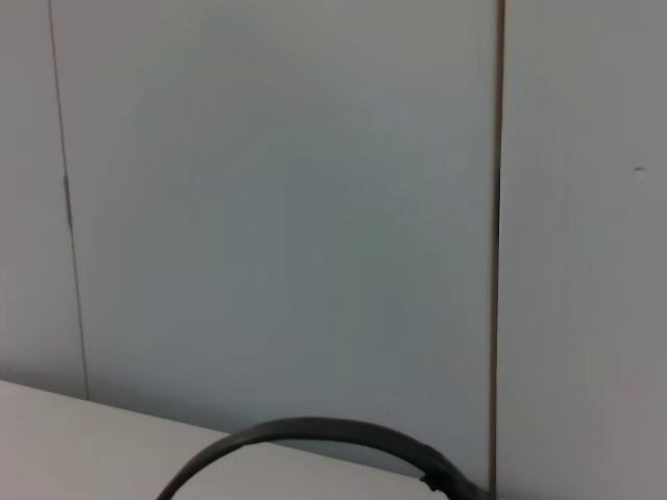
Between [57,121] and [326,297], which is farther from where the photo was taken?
[57,121]

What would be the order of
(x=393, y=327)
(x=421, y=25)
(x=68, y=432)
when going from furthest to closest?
(x=68, y=432) → (x=393, y=327) → (x=421, y=25)

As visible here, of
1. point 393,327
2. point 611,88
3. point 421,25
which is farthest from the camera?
point 393,327

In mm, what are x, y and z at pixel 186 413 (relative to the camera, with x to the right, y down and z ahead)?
(-134, 141, 551)

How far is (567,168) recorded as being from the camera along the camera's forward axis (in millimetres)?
361

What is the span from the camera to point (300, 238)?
1.518 ft

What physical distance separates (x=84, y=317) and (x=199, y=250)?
0.153 m

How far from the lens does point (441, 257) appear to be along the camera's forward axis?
411mm

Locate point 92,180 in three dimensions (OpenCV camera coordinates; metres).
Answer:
(-0.214, -0.061, 0.549)

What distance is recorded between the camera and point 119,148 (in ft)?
1.734

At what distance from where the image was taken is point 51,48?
1.772 ft

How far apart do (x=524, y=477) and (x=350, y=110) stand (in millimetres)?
267

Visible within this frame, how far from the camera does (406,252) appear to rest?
0.423 m

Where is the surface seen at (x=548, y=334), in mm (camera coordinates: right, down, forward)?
(127, 51, 387)

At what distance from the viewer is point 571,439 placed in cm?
39.4

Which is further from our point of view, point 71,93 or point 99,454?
point 71,93

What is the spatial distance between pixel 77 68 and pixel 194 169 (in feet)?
0.461

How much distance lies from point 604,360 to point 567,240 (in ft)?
0.246

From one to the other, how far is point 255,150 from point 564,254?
229 millimetres

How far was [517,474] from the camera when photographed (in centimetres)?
41.7

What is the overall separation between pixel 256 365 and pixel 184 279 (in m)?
0.094

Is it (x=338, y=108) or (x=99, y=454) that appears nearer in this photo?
(x=338, y=108)

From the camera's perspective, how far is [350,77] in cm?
41.8
